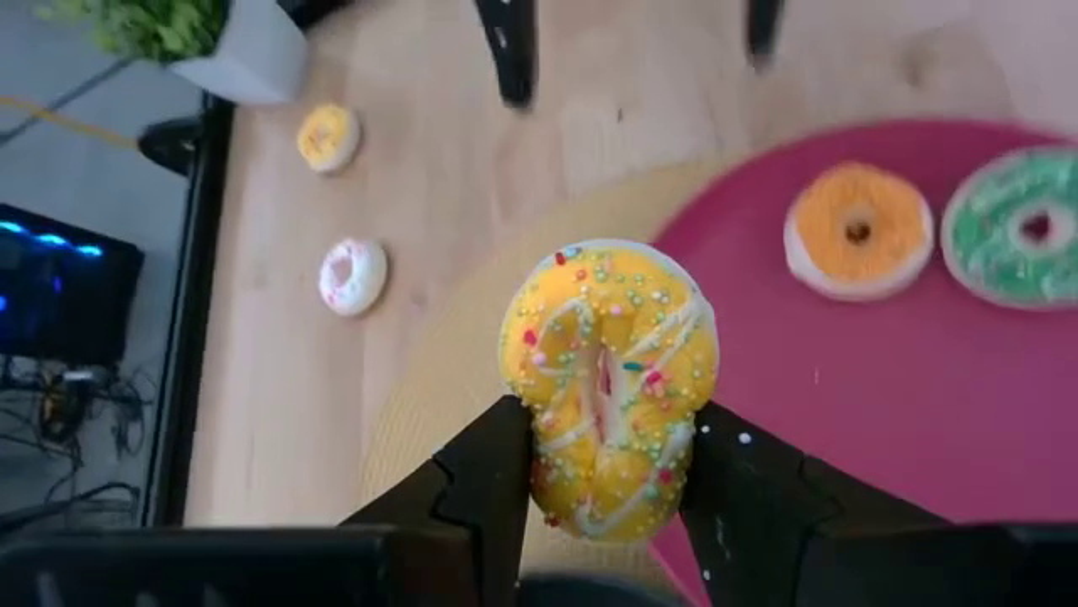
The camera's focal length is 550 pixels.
Input: Dragging both straight at the camera, does the green donut seen at <1008, 236> reach it before the yellow donut seen at <608, 354>?
Output: no
Input: If you were moving the red plate seen at <915, 385> instead, would you move it right or left, as the camera sees it, to put it dead centre?
Output: left
Input: For a viewer looking at a mirror reflection of this photo, which item sits on the left-hand side, the orange donut seen at <859, 220> or the yellow donut seen at <608, 354>?
Output: the orange donut
Input: In this frame rotated by 180 degrees, is the green donut seen at <1008, 236> to the right or left of the yellow donut seen at <608, 354>?
Output: left
